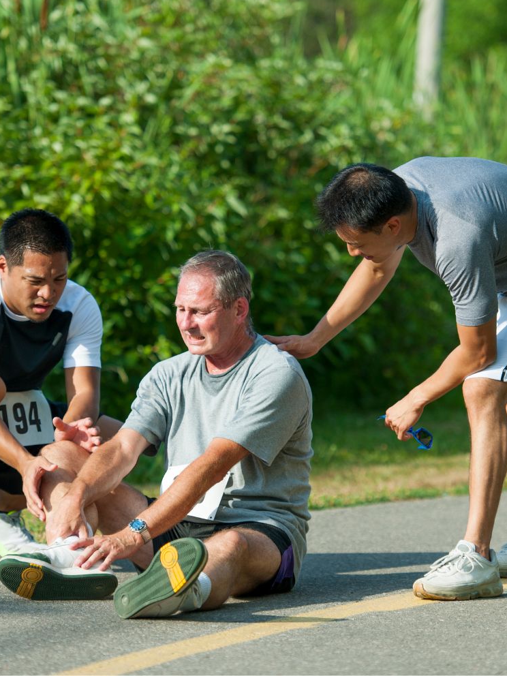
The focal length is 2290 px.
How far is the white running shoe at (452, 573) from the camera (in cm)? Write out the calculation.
Opposite edges: (413, 585), (502, 585)
True span parallel to the image plane ≈ 32.8 cm
Span in the image = 502 - 413 = 89 px
Distance from the camera = focal length × true span / span in the image = 2290 × 32.8 / 89 = 844.0 cm
